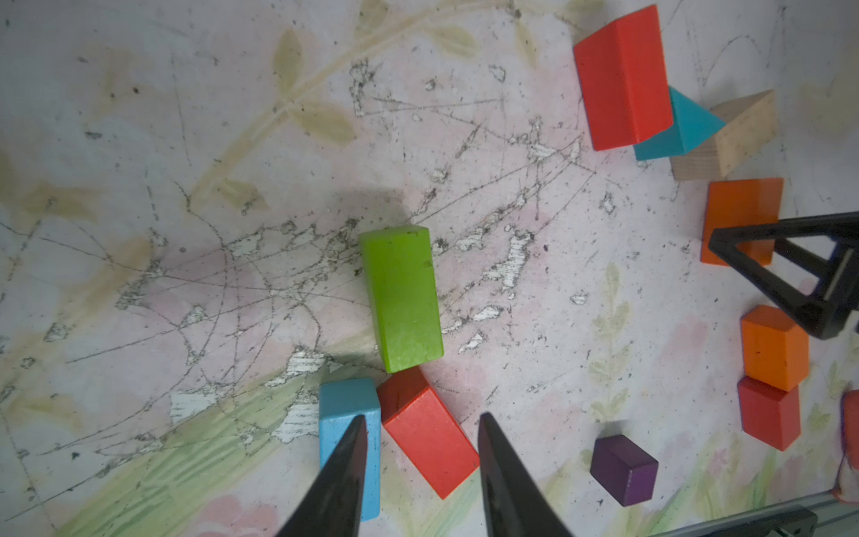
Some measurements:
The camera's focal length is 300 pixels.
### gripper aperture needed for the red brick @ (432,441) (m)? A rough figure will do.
0.03

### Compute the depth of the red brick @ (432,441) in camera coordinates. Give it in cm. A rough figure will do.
16

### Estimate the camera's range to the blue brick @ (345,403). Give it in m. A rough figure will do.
0.15

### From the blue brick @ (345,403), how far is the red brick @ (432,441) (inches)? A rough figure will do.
2

